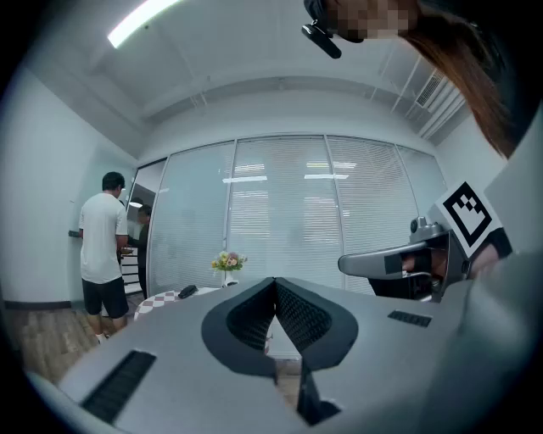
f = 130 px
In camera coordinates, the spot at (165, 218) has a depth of 4.1ft.
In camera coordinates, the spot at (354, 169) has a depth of 3.9ft.
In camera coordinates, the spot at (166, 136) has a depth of 5.3ft.
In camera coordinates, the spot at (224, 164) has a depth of 4.4ft.
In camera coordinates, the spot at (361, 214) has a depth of 3.6ft.
